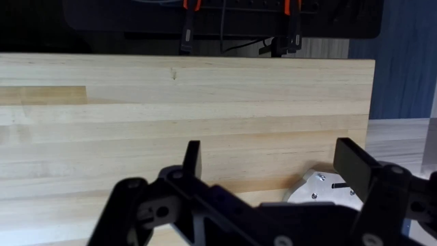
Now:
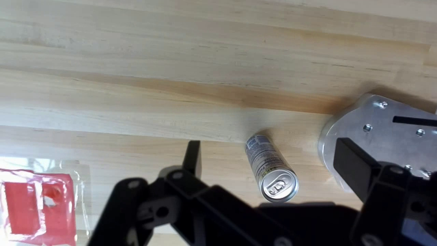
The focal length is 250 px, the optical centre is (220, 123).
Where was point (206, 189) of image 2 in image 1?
on the gripper
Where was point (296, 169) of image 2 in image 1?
hidden
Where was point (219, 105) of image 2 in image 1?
hidden
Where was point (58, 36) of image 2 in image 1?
[63, 167]
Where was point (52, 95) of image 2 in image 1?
[60, 213]
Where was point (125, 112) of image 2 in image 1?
hidden
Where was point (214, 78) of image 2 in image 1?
hidden
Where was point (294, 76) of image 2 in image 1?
[254, 166]
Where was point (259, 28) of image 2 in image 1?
[224, 137]
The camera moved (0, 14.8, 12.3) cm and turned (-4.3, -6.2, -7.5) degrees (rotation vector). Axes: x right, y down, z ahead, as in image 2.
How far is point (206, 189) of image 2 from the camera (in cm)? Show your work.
Same point in image 1: it moves with the camera, so can't triangulate
Depth by eye: about 9.9 cm
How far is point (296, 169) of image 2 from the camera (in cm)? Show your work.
Same point in image 1: hidden, so can't triangulate
Depth by eye: about 48.1 cm
